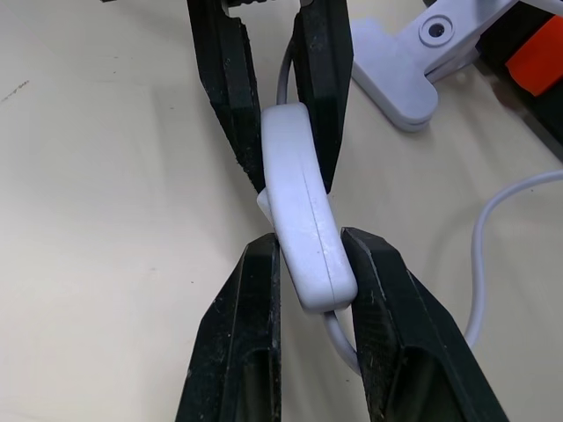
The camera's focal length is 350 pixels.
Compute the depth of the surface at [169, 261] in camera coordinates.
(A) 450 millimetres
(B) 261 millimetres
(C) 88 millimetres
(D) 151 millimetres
(D)
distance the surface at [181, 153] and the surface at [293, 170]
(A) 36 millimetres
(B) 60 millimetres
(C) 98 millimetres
(C)
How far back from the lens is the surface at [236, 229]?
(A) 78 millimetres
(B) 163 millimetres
(B)
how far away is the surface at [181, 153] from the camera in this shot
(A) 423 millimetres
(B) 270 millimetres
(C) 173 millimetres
(C)
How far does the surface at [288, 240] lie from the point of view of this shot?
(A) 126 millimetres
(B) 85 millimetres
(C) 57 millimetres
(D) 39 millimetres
(B)
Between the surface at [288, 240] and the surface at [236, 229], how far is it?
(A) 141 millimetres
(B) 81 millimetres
(B)
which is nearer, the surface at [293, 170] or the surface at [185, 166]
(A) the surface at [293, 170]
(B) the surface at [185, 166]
(A)
